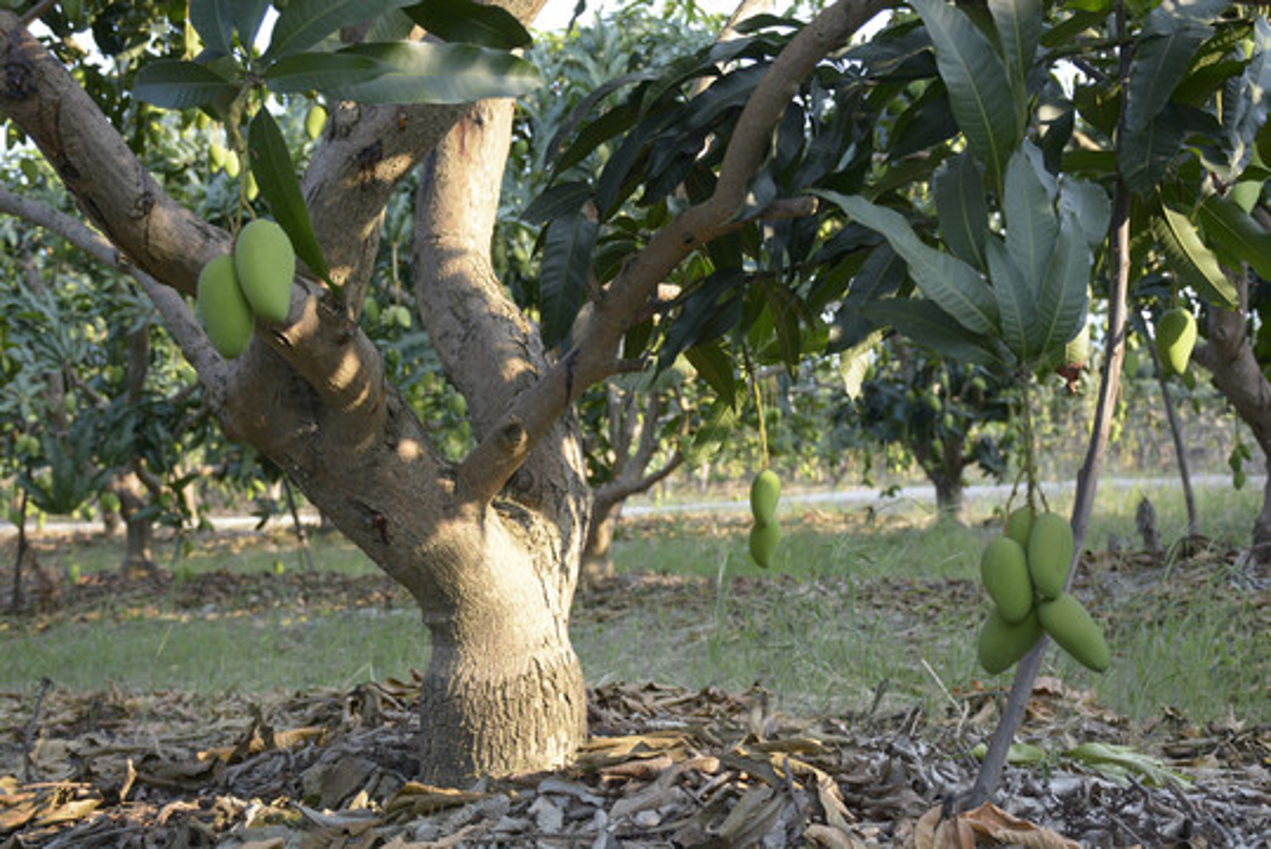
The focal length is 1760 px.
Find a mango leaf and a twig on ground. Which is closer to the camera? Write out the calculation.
Mango leaf: at (437, 74), depth ≈ 185.8 cm
Twig on ground: at (31, 732), depth ≈ 317.8 cm
Comparison: 185.8 < 317.8
Closer: mango leaf
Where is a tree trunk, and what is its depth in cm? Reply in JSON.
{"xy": [501, 670], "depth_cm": 276.6}
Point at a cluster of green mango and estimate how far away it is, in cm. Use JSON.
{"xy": [1034, 595], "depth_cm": 190.0}
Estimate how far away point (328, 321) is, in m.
2.335
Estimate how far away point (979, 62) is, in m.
1.951
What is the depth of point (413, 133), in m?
2.464
